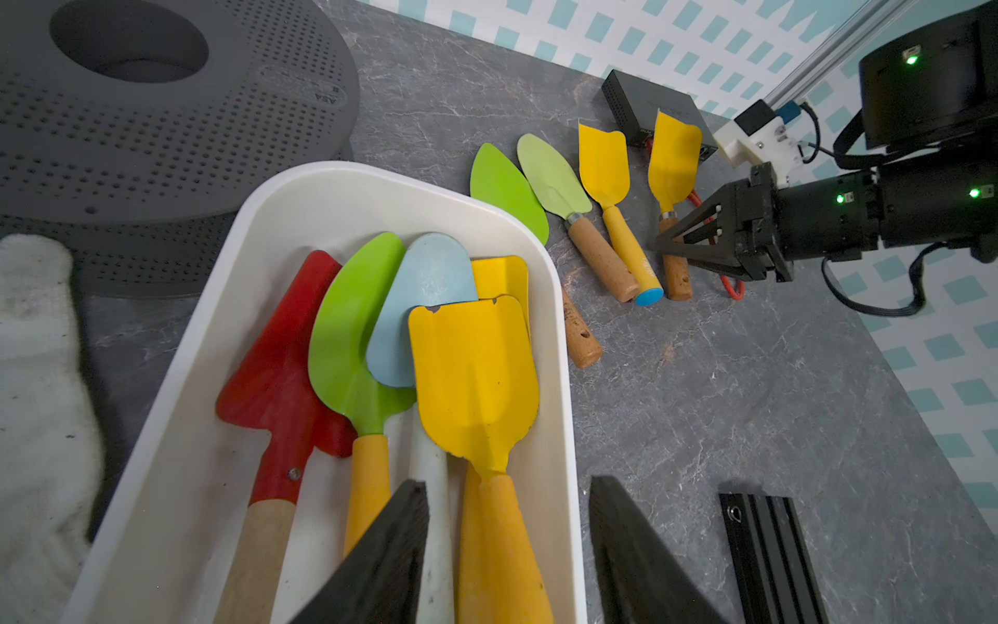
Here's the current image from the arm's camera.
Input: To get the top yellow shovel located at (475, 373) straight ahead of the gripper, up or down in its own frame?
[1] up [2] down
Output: 2
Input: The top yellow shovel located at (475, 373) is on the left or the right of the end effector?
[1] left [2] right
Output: 1
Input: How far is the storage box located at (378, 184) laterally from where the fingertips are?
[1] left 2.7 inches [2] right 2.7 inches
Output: 1
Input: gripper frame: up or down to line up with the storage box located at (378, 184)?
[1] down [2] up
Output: 2
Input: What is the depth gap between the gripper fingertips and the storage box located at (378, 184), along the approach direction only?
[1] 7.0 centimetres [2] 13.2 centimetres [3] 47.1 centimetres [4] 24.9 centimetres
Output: 2
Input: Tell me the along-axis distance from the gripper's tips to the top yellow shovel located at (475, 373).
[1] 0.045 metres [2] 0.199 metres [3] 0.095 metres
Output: 3
